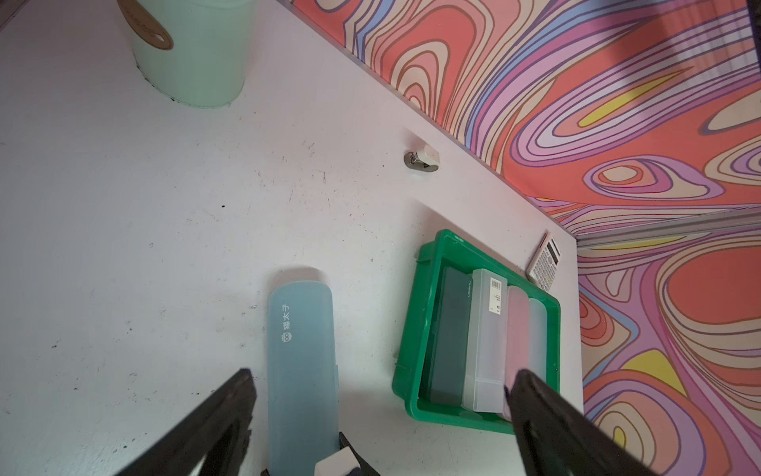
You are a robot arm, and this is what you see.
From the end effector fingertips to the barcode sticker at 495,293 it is 0.447 metres.
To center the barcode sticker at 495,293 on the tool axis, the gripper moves 0.209 metres right and 0.223 metres down.
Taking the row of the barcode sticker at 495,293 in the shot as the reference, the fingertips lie below it.
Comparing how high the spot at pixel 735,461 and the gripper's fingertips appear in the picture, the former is lower.
